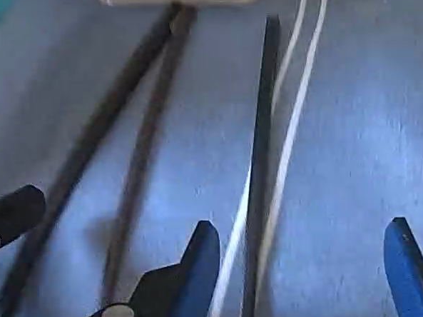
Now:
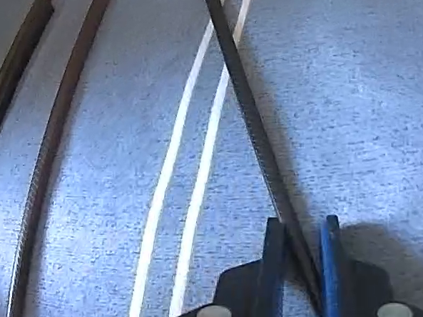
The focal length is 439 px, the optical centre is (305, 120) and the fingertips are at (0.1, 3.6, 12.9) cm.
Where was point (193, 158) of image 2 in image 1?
[264, 206]
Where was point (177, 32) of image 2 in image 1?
[248, 87]
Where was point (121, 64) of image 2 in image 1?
[197, 114]
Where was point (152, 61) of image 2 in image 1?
[225, 114]
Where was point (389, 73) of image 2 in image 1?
out of view
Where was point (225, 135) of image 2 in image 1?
[290, 187]
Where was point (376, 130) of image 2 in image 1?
[417, 194]
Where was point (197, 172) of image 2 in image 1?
[267, 219]
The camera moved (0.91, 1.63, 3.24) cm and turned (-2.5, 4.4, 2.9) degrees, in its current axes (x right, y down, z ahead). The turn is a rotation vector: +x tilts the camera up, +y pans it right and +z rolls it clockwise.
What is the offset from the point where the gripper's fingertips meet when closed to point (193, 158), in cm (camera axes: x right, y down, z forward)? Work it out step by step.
Same point in image 1: (264, 206)
Lens distortion: small
Without the rotation = (264, 206) rotated by (2.5, -4.4, -2.9) degrees = (234, 190)
Shift in x = 234 - 193 = 41 px
Pixels from centre = 234 - 305 = -71 px
Depth = (focal length · move right - pixels from centre · move ahead) / shift = (439 · 0.91 - (-71) · 3.24) / 41 = (399.49 - (-230.04)) / 41 = 629.53 / 41 = 15.4 cm
Right of the camera = (x - centre x) · depth / focal length = (193 - 305) · 15.4 / 439 = -3.9 cm
Down from the camera = (y - centre y) · depth / focal length = (158 - 120) · 15.4 / 439 = 1.3 cm
From the fingertips = (right, down, depth) - fingertips = (-3.9, 1.3, 15.4) - (0.1, 3.6, 12.9) = (-4.0, -2.3, 2.5) cm
Would closing now pinch that exact spot? no
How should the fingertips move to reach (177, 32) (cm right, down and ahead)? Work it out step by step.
Same point in image 1: (248, 87)
Lens distortion: too large to triangulate
Estimated depth ≈ 18.4 cm
Right of the camera ≈ -5.6 cm
Down from the camera ≈ -3.9 cm
From the fingertips = (right, down, depth) - fingertips = (-5.6, -3.9, 18.4) - (0.1, 3.6, 12.9) = (-5.7, -7.5, 5.5) cm
Would closing now pinch that exact spot? no
